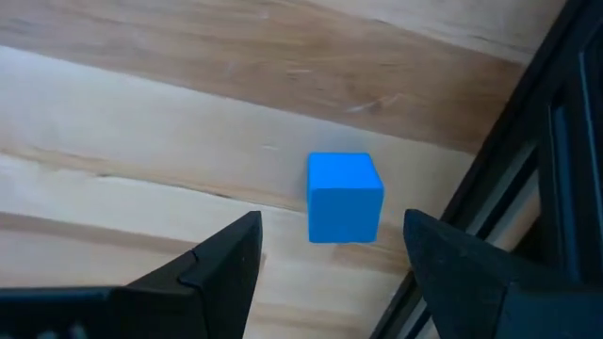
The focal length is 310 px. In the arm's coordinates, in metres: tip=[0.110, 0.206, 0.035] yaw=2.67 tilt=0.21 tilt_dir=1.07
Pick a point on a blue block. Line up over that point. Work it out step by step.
Blue block: pixel (344, 182)
Where the gripper would land: (333, 195)
Offset right in the picture ≈ 0.004 m
Offset up in the picture ≈ 0.003 m
Picture right, in the arm's axes = (cos(yaw), sin(yaw)) = (cos(2.67), sin(2.67)) = (-0.891, 0.454)
Picture up, in the arm's axes = (-sin(yaw), cos(yaw)) = (-0.454, -0.891)
Move = offset right × picture right + offset up × picture up = 0.004 × (-0.891, 0.454) + 0.003 × (-0.454, -0.891) = (-0.005, -0.001) m
New position = tip + move = (0.110, 0.206) + (-0.005, -0.001) = (0.105, 0.205) m
Distance to move = √((-0.005)² + (-0.001)²) = 0.005 m
Already lined up (within 0.02 m)? 0.005 < 0.02, so yes
